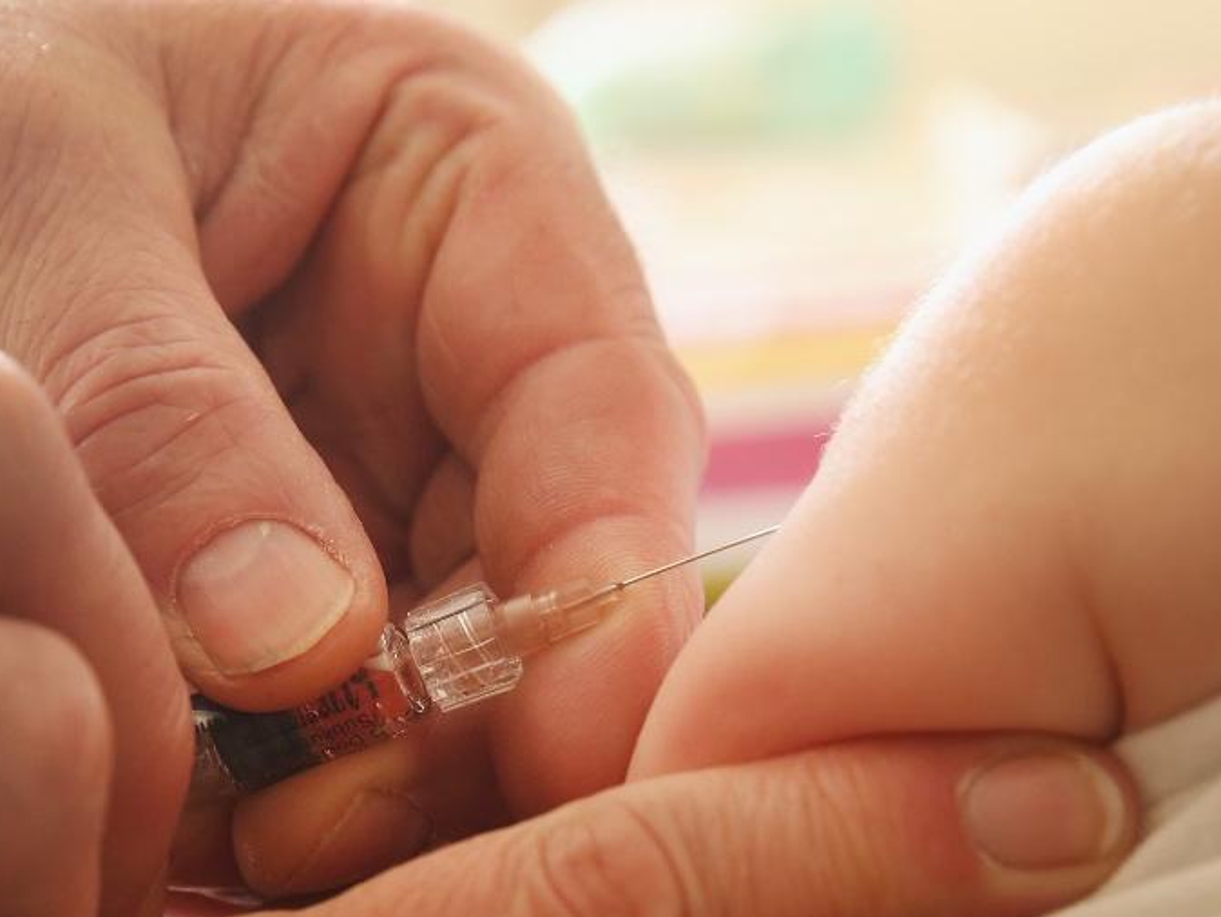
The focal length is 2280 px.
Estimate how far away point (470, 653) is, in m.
0.239
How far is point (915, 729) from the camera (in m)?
0.187
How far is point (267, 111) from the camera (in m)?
0.286
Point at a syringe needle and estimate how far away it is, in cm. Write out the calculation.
Position in the image: (691, 557)
Edges: (602, 591), (783, 528)
Size in pixels = √((783 - 602)² + (591 - 528)²) = 192 px
True size ≈ 2.0 cm
Distance = focal length · true size / size in pixels = 2280 · 2.0 / 192 = 23.8 cm
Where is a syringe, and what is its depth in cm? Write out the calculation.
Position in the image: (404, 680)
Edges: (191, 783), (774, 528)
Size in pixels = √((774 - 191)² + (783 - 528)²) = 636 px
True size ≈ 6.7 cm
Distance = focal length · true size / size in pixels = 2280 · 6.7 / 636 = 24.0 cm
